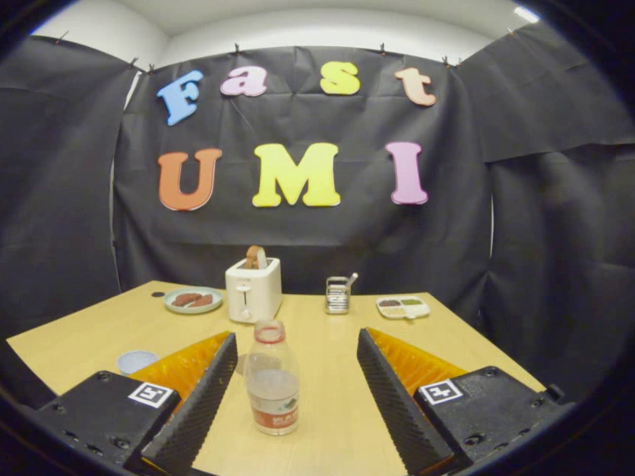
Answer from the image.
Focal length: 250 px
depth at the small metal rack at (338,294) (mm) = 720
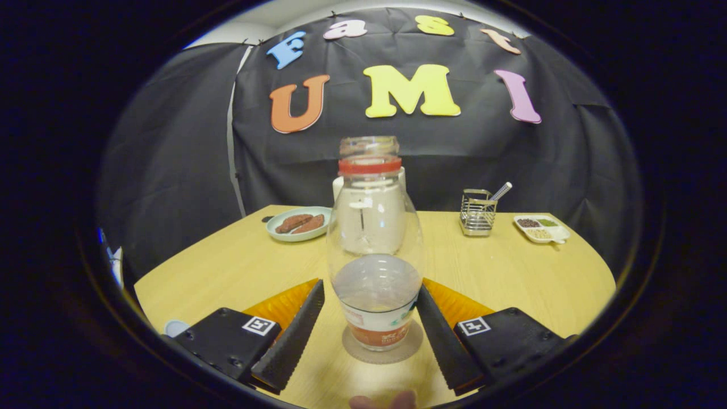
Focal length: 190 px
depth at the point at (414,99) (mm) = 537
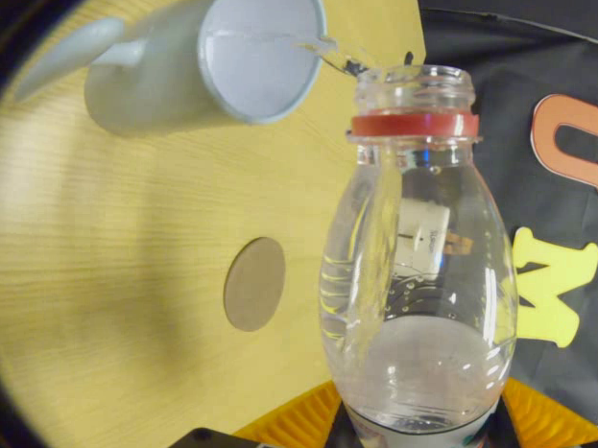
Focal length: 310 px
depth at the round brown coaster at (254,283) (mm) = 344
